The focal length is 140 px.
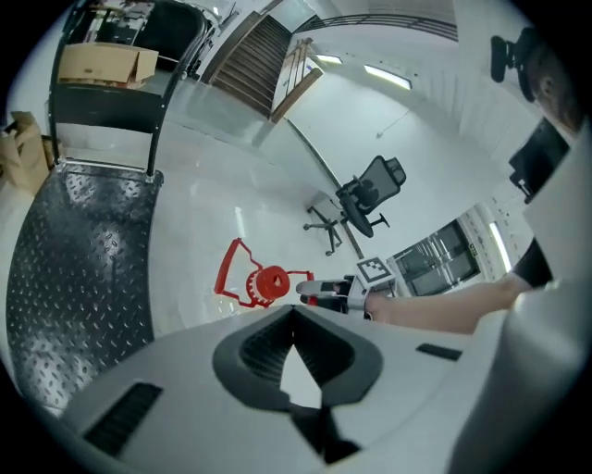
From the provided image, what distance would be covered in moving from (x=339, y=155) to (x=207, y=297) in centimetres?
315.5

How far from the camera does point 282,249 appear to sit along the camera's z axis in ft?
3.58

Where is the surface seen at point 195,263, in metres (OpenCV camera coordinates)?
(-0.493, 0.136, 0.617)

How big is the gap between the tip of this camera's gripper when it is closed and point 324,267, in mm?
1307

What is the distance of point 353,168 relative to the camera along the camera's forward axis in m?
2.40

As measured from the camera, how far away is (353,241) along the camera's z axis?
2288 mm

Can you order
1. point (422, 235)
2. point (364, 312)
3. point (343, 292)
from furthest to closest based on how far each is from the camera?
point (422, 235)
point (343, 292)
point (364, 312)

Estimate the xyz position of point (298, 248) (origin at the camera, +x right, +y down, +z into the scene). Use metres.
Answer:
(0.043, 0.108, 1.230)

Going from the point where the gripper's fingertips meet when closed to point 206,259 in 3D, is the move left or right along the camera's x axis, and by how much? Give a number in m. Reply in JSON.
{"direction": "left", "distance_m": 0.465}

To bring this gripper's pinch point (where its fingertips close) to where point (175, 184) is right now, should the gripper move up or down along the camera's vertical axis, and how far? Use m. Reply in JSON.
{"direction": "up", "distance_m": 0.378}

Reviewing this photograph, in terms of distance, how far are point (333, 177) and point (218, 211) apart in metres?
2.46

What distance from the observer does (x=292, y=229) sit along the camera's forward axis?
4.315 ft

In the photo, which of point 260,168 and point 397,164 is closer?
point 260,168

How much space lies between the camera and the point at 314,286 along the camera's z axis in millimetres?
272

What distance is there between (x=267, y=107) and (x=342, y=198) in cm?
234.1

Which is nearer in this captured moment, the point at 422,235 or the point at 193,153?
the point at 193,153

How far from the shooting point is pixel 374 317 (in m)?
0.20

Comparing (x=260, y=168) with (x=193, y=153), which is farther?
(x=260, y=168)

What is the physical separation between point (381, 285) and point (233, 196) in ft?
3.49

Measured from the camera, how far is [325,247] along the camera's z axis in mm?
1563

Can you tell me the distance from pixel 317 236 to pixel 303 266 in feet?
1.69

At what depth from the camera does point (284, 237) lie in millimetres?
1178

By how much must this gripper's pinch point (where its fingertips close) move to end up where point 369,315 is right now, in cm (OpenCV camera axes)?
(12.1, 8.1, 9.2)

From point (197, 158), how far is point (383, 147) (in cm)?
278.9

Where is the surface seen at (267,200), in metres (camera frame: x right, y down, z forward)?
(-0.238, -0.335, 1.267)

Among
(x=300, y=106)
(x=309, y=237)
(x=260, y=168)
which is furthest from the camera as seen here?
(x=300, y=106)

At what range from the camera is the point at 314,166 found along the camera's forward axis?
229.8 cm
